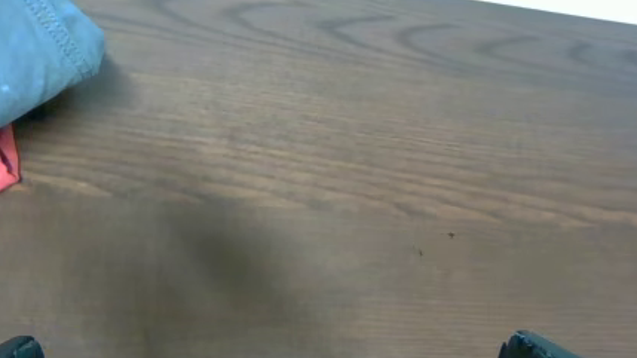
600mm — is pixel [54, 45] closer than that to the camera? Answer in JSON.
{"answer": true}
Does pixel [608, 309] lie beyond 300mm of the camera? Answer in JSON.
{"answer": true}
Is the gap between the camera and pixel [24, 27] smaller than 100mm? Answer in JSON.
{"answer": false}
